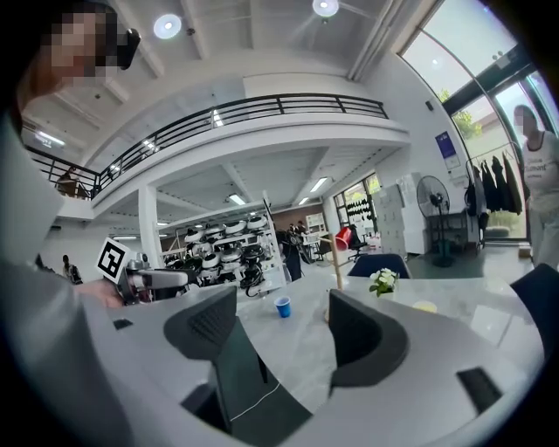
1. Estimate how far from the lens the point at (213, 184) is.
From where the picture was taken, the point at (213, 184) is about 3.08 m away.
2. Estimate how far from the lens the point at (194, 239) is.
From where the picture was taken, the point at (194, 239) is about 1.75 m away.
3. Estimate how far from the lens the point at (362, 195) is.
From where the picture was taken, the point at (362, 195) is about 4.54 m away.
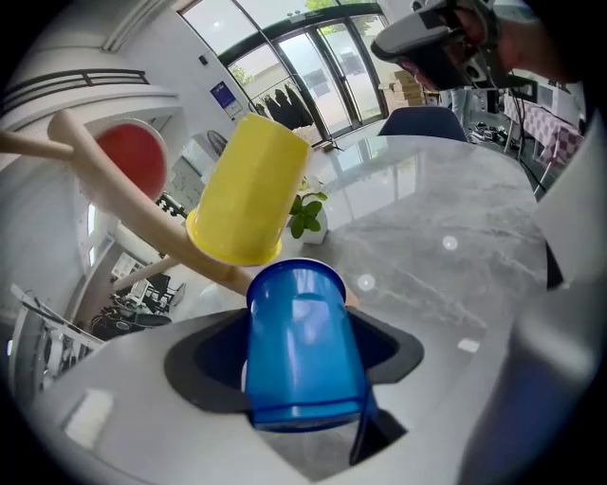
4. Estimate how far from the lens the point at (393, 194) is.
From where the picture was taken, the point at (393, 194) is about 0.28 m away.
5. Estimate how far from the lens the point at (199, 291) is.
From where the picture was taken, the point at (199, 291) is about 2.32 m away.
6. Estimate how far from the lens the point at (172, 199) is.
From where the picture was taken, the point at (172, 199) is about 3.22 m away.
